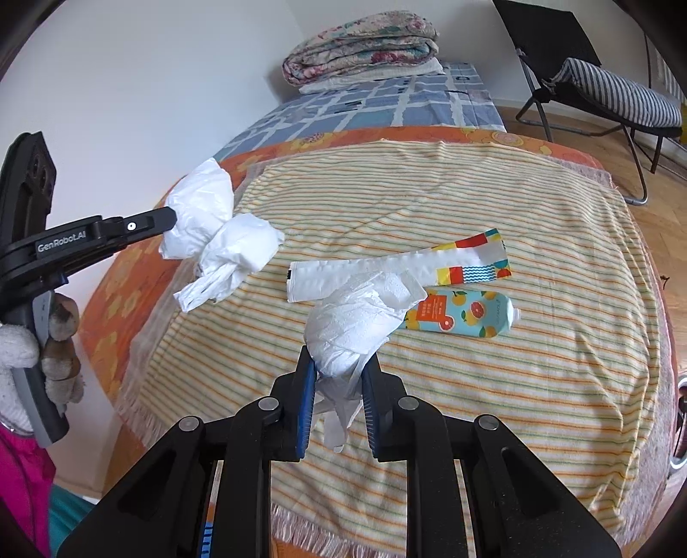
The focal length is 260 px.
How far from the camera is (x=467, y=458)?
6.0 centimetres

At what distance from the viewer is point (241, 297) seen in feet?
0.898

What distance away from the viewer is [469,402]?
0.152 meters

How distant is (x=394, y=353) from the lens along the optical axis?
19.1 cm

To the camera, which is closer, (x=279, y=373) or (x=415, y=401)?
(x=415, y=401)

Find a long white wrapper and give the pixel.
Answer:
(387,268)

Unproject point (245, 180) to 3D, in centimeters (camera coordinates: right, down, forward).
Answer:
(-18.1, -20.6, 46.9)

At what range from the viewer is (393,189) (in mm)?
306

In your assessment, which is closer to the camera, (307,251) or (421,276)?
(421,276)

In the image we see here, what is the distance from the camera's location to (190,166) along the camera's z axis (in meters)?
0.822

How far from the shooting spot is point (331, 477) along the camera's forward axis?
0.149 m

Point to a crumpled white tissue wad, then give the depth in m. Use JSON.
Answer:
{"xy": [351, 325], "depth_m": 0.106}

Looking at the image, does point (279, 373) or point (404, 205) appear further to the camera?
point (404, 205)

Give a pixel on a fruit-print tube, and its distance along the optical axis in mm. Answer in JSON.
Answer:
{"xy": [463, 315], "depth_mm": 184}

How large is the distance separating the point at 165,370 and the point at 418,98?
2.783 feet

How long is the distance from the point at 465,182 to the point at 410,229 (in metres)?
0.108

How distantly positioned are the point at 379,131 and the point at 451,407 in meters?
0.488

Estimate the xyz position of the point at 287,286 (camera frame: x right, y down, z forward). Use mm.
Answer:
(-48, 1, 249)

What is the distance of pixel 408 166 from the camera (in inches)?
12.81

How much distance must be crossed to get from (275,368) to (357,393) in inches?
5.04
